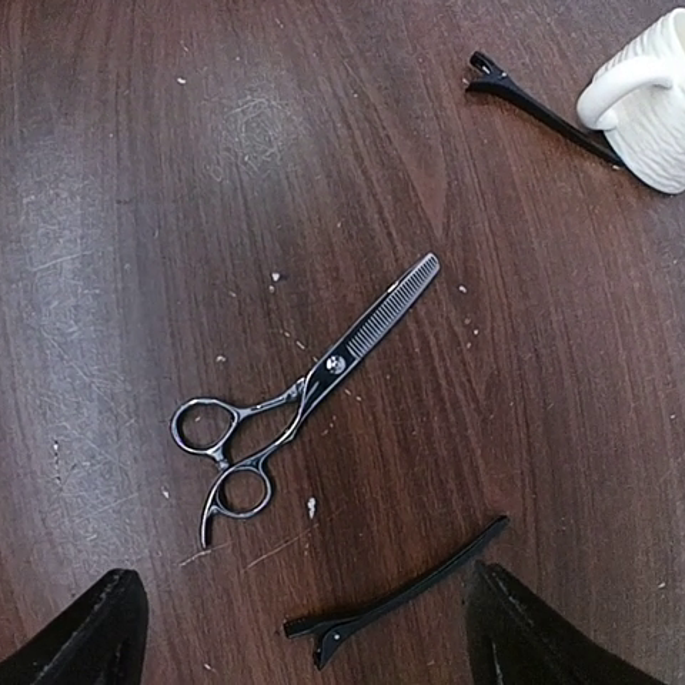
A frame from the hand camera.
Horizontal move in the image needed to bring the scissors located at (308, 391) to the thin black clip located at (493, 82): right.
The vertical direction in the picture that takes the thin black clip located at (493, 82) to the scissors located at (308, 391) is down.
